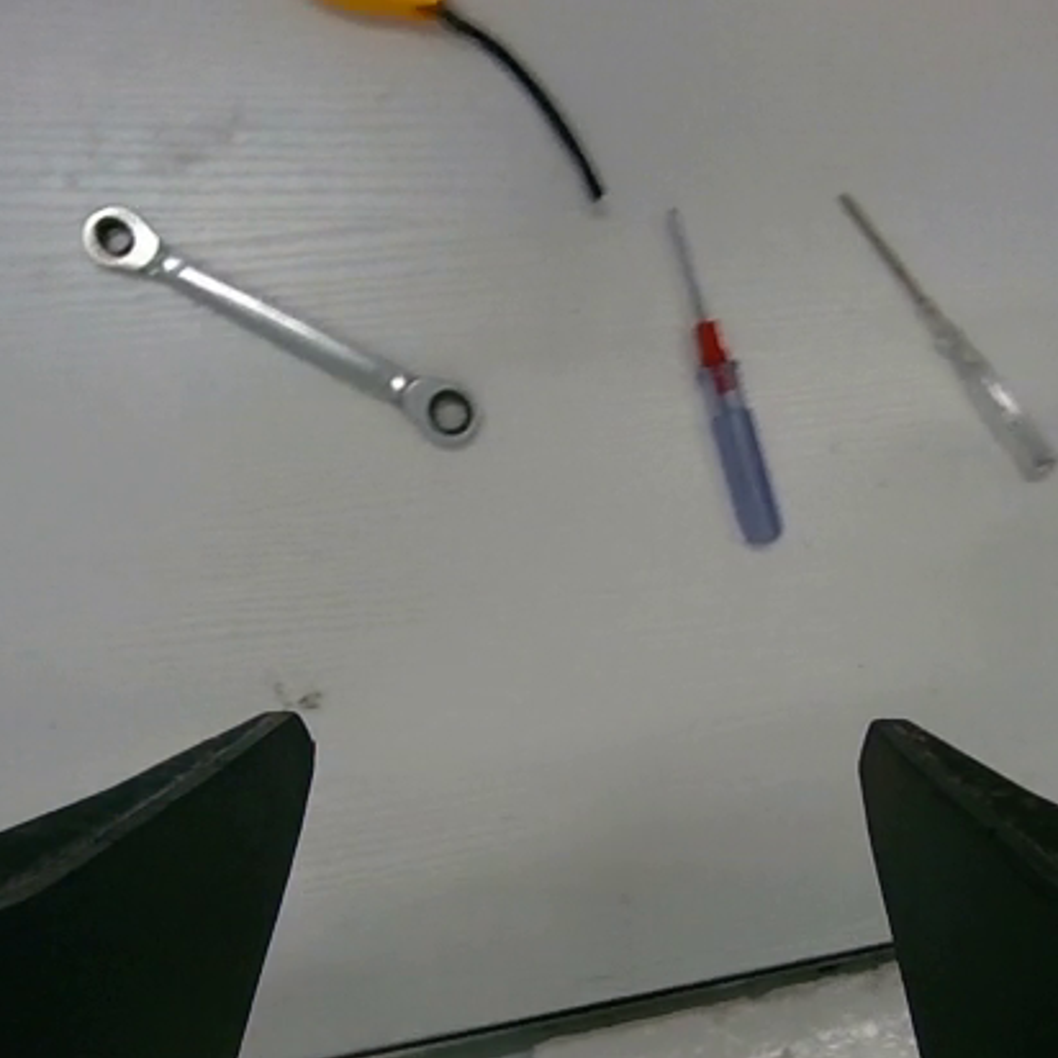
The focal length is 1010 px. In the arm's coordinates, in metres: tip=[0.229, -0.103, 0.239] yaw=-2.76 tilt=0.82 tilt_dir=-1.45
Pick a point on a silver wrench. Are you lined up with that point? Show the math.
Silver wrench: at (121, 240)
Where the gripper would land if lowered straight down: (443, 608)
Gap right in the image ≈ -0.103 m
Gap up in the image ≈ 0.123 m
Image right, in the arm's axes = (cos(yaw), sin(yaw)) = (cos(-2.76), sin(-2.76)) = (-0.928, -0.372)
Image up, in the arm's axes = (-sin(yaw), cos(yaw)) = (0.372, -0.928)
Move = gap right × image right + gap up × image up = -0.103 × (-0.928, -0.372) + 0.123 × (0.372, -0.928) = (0.141, -0.076) m
New position = tip + move = (0.229, -0.103) + (0.141, -0.076) = (0.370, -0.179) m
Length of the move = √(0.141² + (-0.076)²) = 0.160 m
Lined up (within 0.02 m)? 0.160 ≥ 0.02, so no
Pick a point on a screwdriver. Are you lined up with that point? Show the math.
Screwdriver: at (720, 373)
Where the gripper would land if lowered straight down: (443, 608)
Gap right in the image ≈ 0.099 m
Gap up in the image ≈ 0.084 m
Image right, in the arm's axes = (cos(yaw), sin(yaw)) = (cos(-2.76), sin(-2.76)) = (-0.928, -0.372)
Image up, in the arm's axes = (-sin(yaw), cos(yaw)) = (0.372, -0.928)
Move = gap right × image right + gap up × image up = 0.099 × (-0.928, -0.372) + 0.084 × (0.372, -0.928) = (-0.061, -0.115) m
New position = tip + move = (0.229, -0.103) + (-0.061, -0.115) = (0.168, -0.218) m
Length of the move = √((-0.061)² + (-0.115)²) = 0.130 m
Lined up (within 0.02 m)? 0.130 ≥ 0.02, so no
